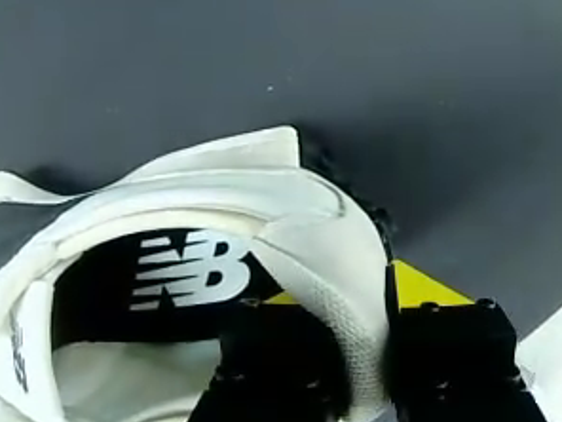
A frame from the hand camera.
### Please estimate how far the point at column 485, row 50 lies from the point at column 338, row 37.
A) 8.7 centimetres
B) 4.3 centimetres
A) 8.7 centimetres

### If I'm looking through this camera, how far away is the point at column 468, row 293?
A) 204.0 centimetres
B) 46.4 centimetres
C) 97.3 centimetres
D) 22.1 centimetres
D) 22.1 centimetres

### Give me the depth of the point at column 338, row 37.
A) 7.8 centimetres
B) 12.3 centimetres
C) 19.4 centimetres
C) 19.4 centimetres

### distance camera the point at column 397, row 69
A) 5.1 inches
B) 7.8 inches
B) 7.8 inches

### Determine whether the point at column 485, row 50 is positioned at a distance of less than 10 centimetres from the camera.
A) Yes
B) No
B) No

